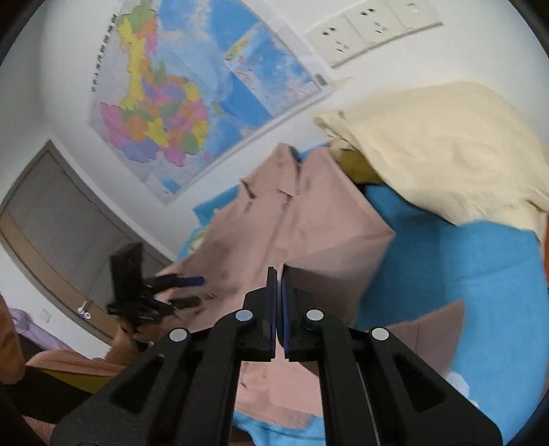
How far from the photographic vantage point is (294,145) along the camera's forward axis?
0.489 metres

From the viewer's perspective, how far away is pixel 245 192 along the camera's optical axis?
1.879ft

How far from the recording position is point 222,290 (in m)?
0.430

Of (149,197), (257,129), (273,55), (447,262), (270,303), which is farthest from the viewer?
(149,197)

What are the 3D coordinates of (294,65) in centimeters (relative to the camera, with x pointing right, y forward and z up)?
(4.4, 33.4, 31.5)

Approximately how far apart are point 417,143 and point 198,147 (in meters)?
0.605

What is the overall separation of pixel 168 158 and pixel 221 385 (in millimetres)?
829

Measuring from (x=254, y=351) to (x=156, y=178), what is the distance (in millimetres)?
985

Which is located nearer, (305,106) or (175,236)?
(305,106)

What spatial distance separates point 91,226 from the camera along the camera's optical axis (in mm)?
1224

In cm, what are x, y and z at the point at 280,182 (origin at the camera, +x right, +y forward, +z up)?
(1.8, 48.7, 9.8)

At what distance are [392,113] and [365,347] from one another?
305mm

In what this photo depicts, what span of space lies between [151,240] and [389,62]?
6.066 feet

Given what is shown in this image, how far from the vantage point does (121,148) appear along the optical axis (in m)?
0.769

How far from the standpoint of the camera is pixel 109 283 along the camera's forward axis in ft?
4.189

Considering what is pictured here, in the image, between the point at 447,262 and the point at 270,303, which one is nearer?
the point at 270,303

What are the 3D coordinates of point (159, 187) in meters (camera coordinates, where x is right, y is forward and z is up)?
(-0.537, 0.909, 0.179)

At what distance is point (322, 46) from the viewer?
27.3cm

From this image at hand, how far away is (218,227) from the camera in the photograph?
60.9 centimetres

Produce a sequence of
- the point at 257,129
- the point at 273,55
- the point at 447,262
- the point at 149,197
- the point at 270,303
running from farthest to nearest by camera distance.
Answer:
the point at 149,197, the point at 257,129, the point at 273,55, the point at 447,262, the point at 270,303

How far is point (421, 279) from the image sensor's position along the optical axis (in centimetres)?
19.1

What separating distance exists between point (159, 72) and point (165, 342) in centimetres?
67.1

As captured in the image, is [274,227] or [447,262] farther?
[274,227]
